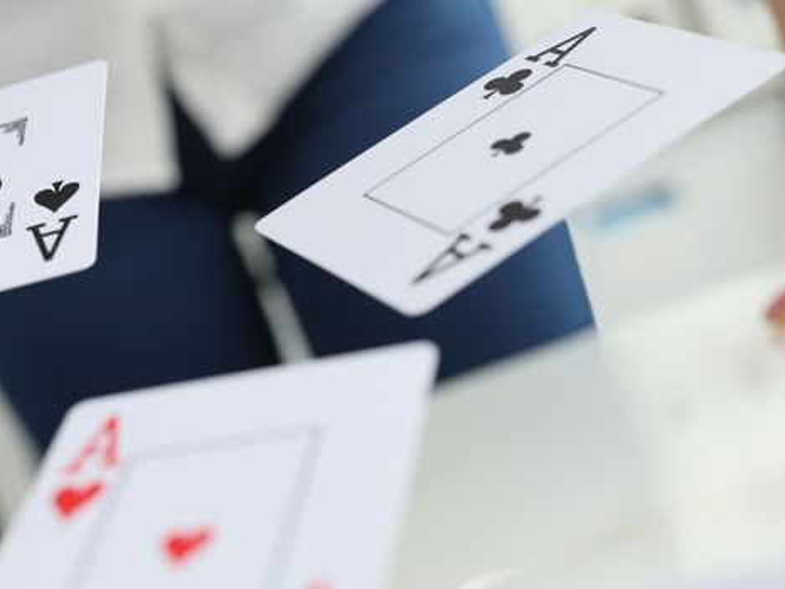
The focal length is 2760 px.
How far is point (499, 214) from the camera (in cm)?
44.7
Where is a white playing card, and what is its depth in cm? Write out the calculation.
Pixel: (512, 159)
Opposite edges: (310, 258), (767, 53)
Apparent span = √((767 − 310)² + (258 − 53)²) = 501 px
Real span ≈ 8.5 cm
Depth = focal length × real span / apparent span = 2760 × 8.5 / 501 = 46.8 cm
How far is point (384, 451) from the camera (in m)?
0.418
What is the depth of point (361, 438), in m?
0.420
